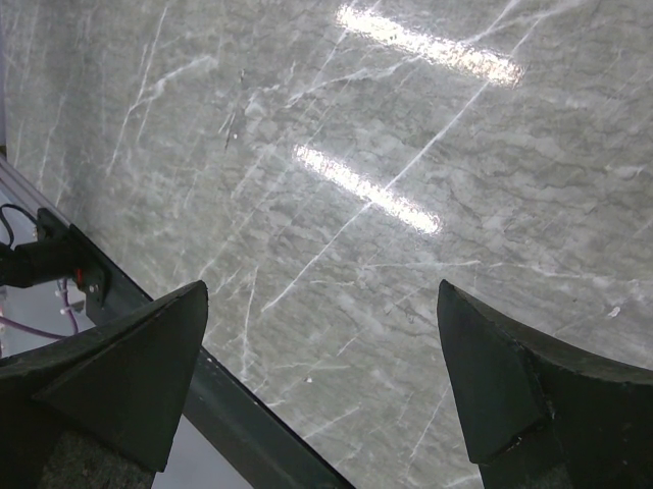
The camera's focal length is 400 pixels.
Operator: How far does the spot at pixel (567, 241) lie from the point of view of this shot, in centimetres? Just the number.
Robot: 24.5
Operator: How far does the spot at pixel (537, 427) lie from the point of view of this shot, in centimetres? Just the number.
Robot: 7.5
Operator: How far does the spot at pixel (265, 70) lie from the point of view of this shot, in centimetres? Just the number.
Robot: 34.4
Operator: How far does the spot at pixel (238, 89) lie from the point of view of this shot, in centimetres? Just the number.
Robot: 36.6
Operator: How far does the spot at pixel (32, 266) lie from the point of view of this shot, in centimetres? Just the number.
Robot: 54.5
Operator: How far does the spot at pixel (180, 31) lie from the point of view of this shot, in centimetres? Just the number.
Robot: 39.1
